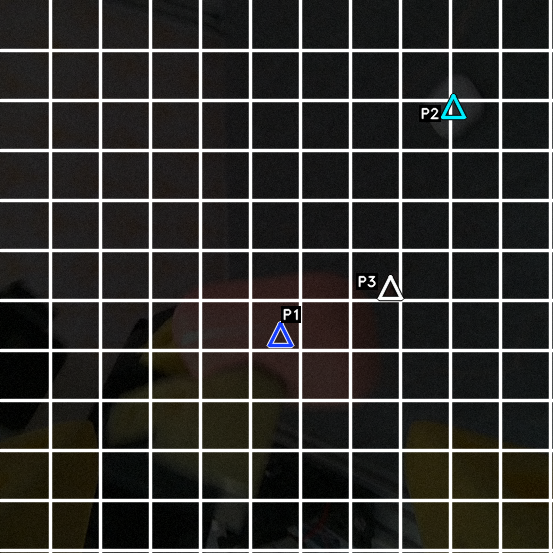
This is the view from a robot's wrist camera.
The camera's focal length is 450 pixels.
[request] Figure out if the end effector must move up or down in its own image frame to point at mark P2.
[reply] up
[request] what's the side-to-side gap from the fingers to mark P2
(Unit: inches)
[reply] 6.8 to the right
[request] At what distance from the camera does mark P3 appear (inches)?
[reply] 18.3
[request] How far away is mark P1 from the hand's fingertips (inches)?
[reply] 1.3
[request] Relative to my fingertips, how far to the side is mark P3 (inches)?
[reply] 5.7 to the right
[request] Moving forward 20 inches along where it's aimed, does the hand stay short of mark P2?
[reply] no
